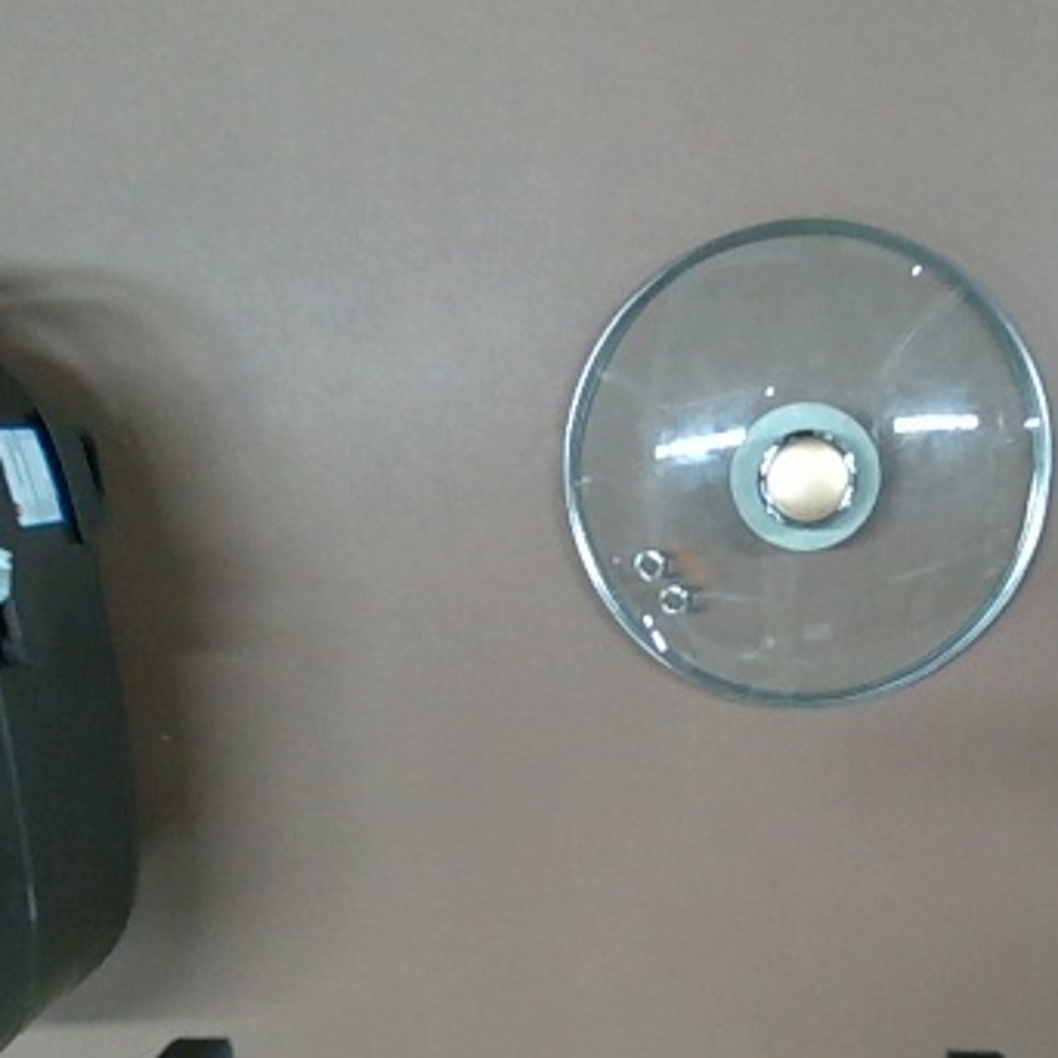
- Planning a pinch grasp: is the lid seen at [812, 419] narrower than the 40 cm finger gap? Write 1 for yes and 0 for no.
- 1
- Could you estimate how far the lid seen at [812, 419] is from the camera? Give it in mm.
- 566 mm
